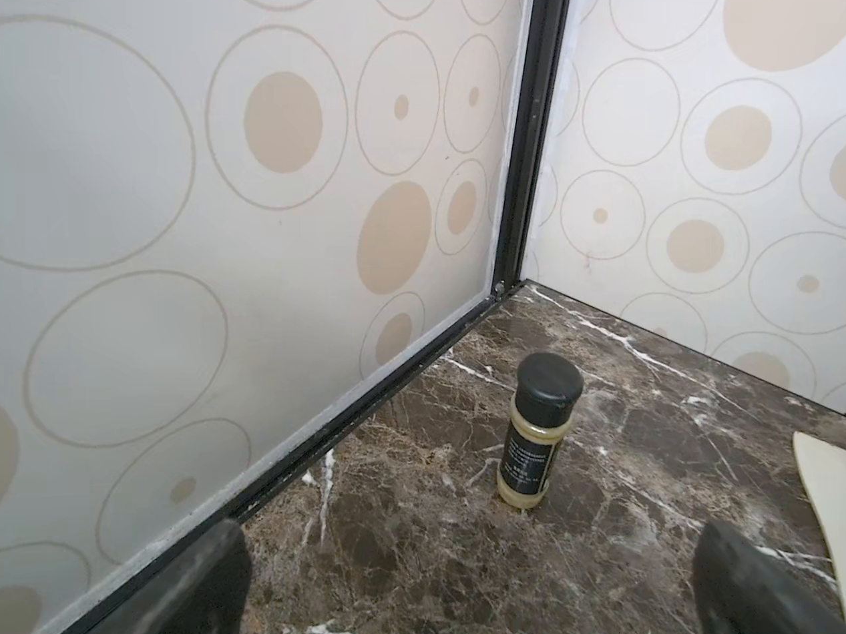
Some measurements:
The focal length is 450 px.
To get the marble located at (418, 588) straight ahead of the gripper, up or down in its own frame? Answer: down
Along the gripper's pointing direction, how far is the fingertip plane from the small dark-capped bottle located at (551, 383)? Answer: 16 cm
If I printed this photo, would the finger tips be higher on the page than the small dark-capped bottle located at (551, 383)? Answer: no
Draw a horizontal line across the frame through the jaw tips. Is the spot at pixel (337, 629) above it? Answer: no
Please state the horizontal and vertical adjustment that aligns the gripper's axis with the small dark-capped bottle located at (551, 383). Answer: right: 5 cm / down: 8 cm
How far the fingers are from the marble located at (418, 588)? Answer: 21 cm
